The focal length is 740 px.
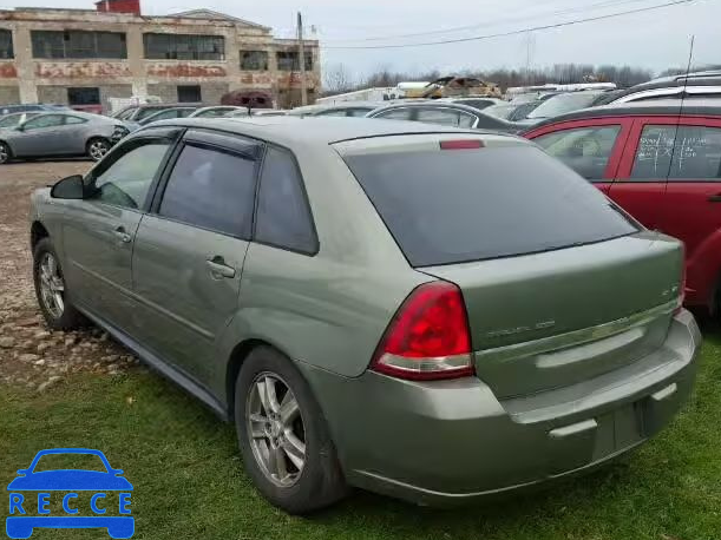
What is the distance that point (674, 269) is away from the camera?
298 cm

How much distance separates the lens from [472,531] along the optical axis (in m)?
2.86

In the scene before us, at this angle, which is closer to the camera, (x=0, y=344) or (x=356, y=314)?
(x=356, y=314)

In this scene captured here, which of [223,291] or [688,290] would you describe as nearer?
[223,291]

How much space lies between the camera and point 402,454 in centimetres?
243

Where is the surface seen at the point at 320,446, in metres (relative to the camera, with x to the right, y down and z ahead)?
(-0.15, 0.64, 2.69)

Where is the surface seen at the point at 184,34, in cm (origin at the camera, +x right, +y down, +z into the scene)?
(-1214, -1626, 5093)

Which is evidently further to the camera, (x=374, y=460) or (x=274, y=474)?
(x=274, y=474)

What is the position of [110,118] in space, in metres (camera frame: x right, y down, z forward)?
(-6.70, -4.06, 19.78)

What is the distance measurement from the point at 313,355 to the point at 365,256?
0.40 m

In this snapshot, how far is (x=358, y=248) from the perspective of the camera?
262 cm

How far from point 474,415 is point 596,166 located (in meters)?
3.46

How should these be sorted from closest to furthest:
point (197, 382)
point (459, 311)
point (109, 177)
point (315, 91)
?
point (459, 311)
point (197, 382)
point (109, 177)
point (315, 91)

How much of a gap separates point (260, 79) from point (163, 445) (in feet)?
175

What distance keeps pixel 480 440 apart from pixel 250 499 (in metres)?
1.20

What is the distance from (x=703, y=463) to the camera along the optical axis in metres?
3.31

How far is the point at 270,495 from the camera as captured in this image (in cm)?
301

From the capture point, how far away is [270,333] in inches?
110

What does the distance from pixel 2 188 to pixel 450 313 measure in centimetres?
1369

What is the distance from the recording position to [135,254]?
12.6 feet

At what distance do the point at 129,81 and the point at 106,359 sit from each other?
48089mm

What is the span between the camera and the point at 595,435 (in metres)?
2.56

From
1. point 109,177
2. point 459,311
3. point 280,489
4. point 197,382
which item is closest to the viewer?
point 459,311
